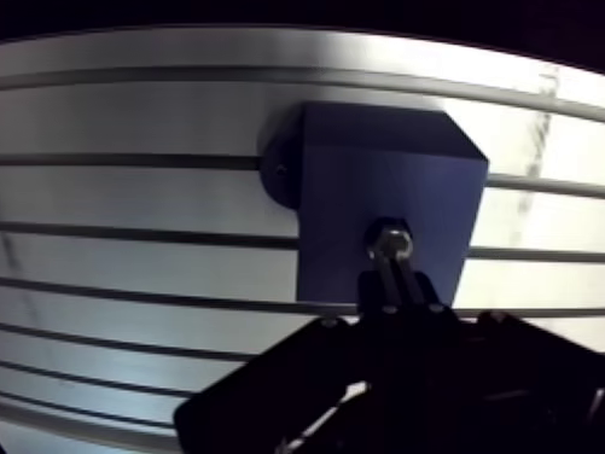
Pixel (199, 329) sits 31 cm from the camera.
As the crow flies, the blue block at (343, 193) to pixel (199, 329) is 18 cm.
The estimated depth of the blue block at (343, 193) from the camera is 18 cm.
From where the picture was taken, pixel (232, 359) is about 33 cm away.
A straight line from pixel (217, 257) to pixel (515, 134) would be 19 cm long.
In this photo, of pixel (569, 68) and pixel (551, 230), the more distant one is pixel (551, 230).
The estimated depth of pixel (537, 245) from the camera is 27 cm.
